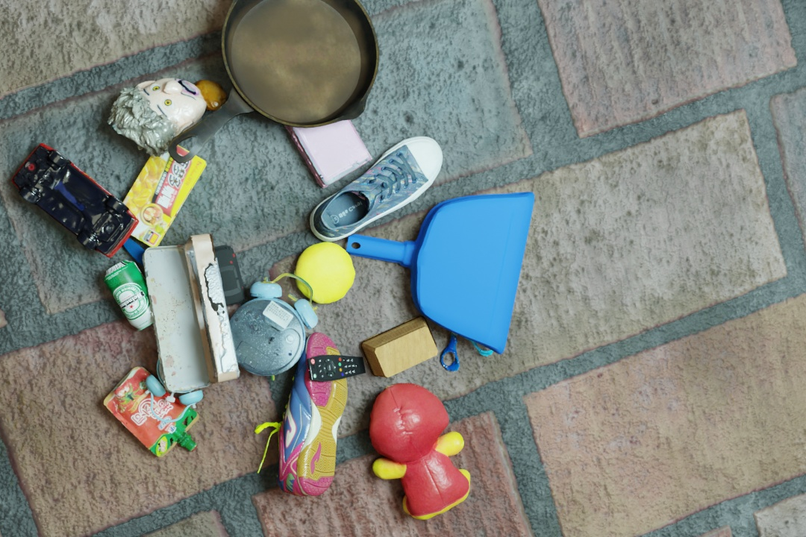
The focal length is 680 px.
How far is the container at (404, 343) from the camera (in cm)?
105.8
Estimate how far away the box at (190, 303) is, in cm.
98.5
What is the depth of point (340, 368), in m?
1.030
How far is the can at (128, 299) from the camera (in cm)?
101.5
